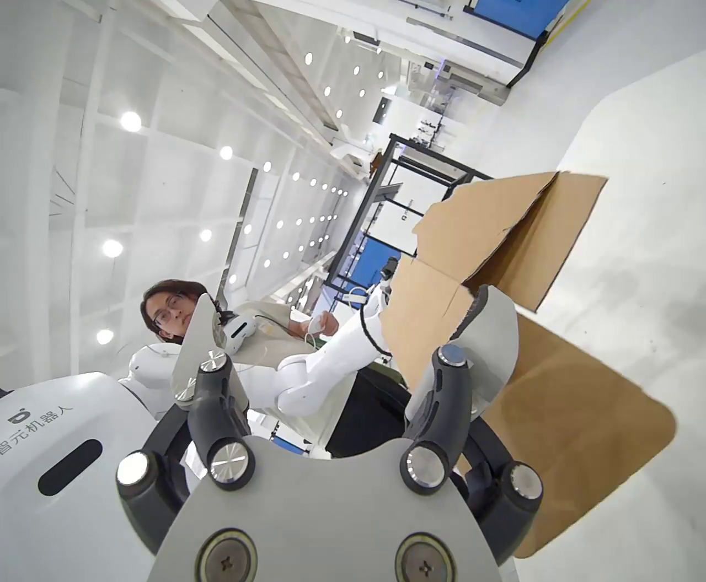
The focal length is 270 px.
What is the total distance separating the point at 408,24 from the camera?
8.196 ft

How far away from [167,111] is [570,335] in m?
4.237

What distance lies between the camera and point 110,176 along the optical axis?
2855 mm

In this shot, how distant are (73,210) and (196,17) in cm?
233.5

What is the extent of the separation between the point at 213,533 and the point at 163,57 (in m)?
4.284

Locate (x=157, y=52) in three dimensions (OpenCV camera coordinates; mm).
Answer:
(-1977, -2595, 2742)

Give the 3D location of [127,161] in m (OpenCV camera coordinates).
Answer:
(-2.389, -1.416, 2.942)

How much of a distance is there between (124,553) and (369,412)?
27.61 inches

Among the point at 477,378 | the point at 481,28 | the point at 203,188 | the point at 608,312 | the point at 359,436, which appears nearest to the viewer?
the point at 477,378

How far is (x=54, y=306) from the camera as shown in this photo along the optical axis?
282.1cm

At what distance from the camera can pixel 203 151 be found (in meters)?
3.720

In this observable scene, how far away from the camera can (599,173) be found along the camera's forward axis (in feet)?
1.174

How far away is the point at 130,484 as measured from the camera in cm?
6.2

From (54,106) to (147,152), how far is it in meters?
0.980

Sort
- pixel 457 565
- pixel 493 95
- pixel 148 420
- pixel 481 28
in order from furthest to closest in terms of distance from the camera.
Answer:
pixel 493 95 > pixel 481 28 > pixel 148 420 > pixel 457 565

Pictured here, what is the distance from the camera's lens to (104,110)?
8.453ft

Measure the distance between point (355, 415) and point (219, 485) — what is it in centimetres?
88.5

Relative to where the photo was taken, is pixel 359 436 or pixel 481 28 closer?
pixel 359 436

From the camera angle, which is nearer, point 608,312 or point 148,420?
point 608,312

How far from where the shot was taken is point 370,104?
5196 millimetres

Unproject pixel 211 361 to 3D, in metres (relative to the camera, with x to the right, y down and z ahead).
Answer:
(-0.044, 0.027, 0.094)

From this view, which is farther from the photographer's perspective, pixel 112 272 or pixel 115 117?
pixel 112 272

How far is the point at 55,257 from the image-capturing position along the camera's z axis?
8.824ft
